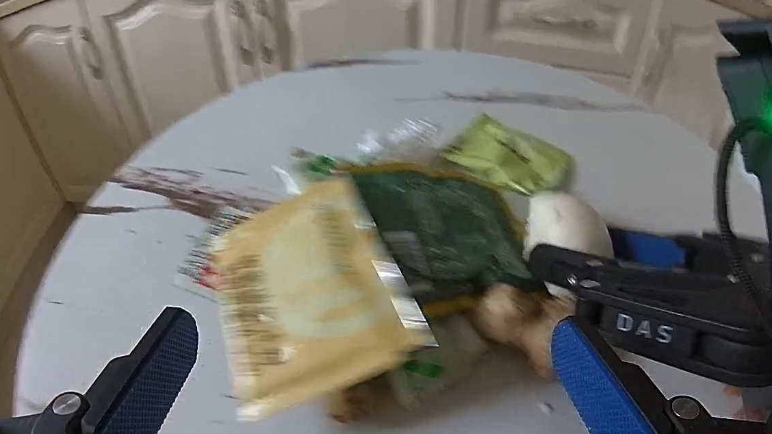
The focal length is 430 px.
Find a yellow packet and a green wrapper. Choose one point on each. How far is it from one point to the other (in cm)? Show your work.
Yellow packet: at (319, 313), depth ≈ 16.0 cm
Green wrapper: at (502, 156), depth ≈ 28.9 cm
Offset across the image ≈ 13.2 cm
Depth offset = 28.9 - 16.0 = 12.9 cm
Straight-line distance = √(offset across the image² + depth offset²) = √(13.2² + 12.9²) = 18.5 cm
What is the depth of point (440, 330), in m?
0.19
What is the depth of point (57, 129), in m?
0.95
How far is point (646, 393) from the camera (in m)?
0.07
